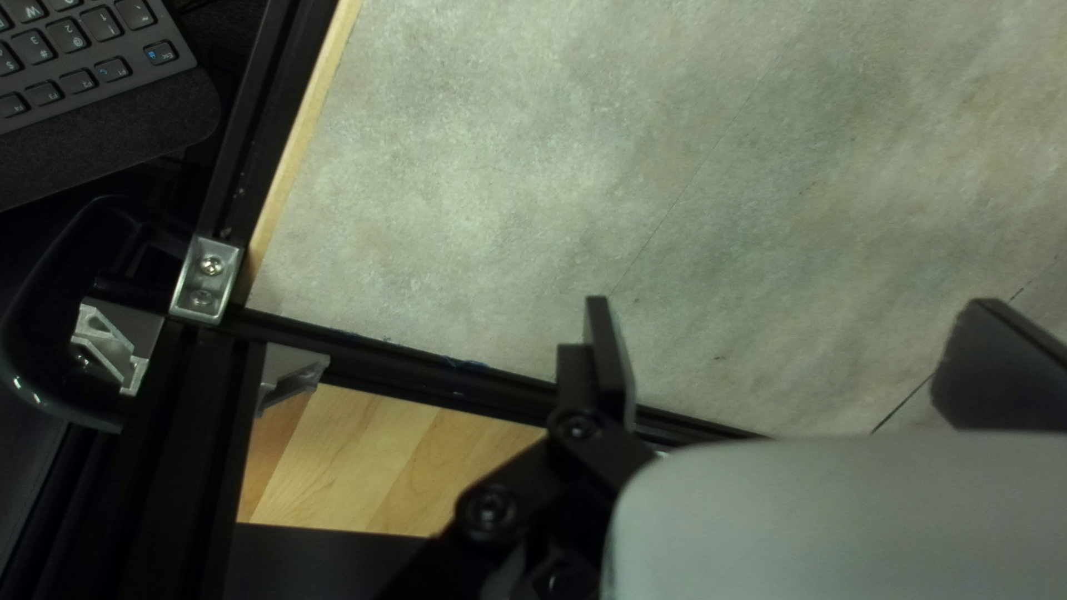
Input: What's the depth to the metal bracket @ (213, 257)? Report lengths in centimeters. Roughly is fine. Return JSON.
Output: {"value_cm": 25}
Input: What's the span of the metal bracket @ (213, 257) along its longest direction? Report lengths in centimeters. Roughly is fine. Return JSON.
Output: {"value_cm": 3}
